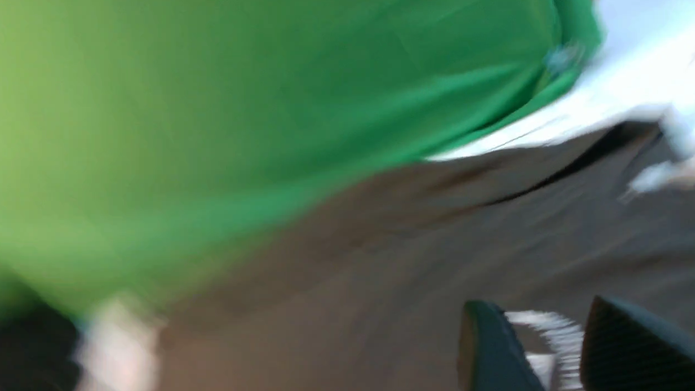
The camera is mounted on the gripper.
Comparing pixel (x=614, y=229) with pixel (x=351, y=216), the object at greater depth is pixel (x=351, y=216).
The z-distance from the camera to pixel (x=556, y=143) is 52.7 centimetres.
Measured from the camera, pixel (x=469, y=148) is 64.1 centimetres away.
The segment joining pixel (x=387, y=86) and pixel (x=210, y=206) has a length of 27.9 centimetres.
